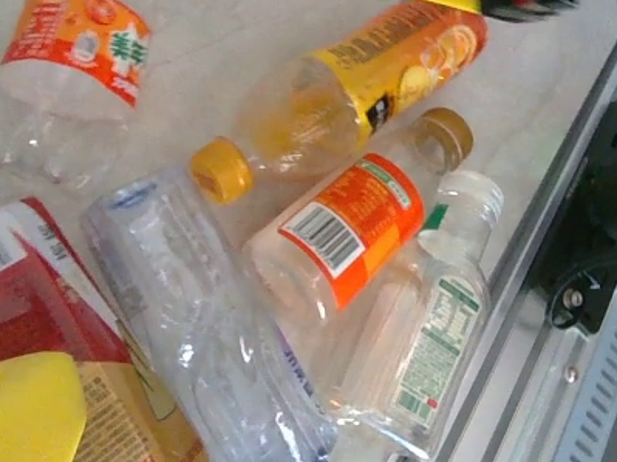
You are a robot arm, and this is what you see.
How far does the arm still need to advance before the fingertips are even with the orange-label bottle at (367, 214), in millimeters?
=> About 197 millimeters, forward only.
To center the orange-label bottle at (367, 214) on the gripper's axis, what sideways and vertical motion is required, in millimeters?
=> Move the gripper 7 millimeters left and 90 millimeters down.
